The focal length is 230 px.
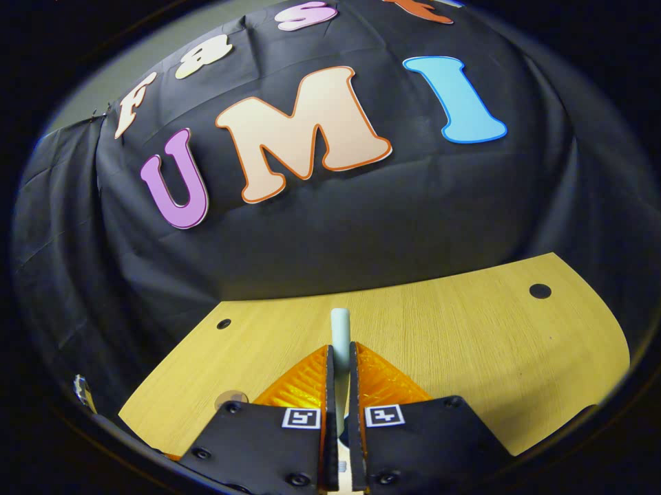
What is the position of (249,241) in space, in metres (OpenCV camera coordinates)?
(-0.219, -0.019, 0.566)

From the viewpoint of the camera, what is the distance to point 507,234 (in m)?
0.413

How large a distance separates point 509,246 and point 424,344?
1.205 ft

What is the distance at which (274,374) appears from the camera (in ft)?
1.165

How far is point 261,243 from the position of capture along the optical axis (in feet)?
1.834

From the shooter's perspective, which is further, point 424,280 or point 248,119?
point 424,280

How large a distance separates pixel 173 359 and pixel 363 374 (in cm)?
68.6

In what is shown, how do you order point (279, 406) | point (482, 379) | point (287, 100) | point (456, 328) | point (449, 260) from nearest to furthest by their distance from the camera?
1. point (279, 406)
2. point (482, 379)
3. point (456, 328)
4. point (287, 100)
5. point (449, 260)

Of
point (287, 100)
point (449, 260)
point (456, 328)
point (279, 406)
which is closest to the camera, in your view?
point (279, 406)

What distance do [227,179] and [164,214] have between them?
25.4 centimetres

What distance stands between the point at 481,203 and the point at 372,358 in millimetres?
466

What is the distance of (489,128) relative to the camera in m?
0.317

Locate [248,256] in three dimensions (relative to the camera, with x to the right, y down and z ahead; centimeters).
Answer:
(-23.1, 2.6, 58.7)

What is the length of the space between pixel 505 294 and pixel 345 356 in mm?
423

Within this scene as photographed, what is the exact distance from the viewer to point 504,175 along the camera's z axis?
0.356m

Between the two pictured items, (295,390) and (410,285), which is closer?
(295,390)

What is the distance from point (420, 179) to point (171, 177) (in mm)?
664

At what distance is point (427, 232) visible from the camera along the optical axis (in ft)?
1.519

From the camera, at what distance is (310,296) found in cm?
61.5

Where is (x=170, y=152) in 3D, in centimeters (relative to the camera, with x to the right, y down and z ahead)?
(-47.2, -31.6, 45.5)

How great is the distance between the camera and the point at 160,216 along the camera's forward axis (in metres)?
0.513

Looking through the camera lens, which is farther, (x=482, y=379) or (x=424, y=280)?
(x=424, y=280)

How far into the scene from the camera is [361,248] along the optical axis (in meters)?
0.514
